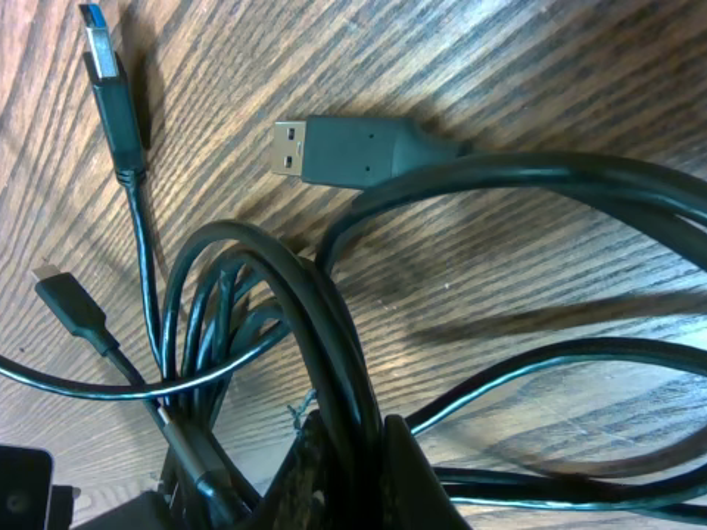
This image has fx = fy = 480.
sensor-to-USB plug located at (x=346, y=147) distance (centimetres) ... 10
measured distance the USB plug located at (x=346, y=147) to the spot at (x=33, y=261) (centimetres) ... 19
distance camera to the spot at (x=472, y=476) (centimetres) ... 14
measured depth of the spot at (x=517, y=287) (centimetres) ... 10
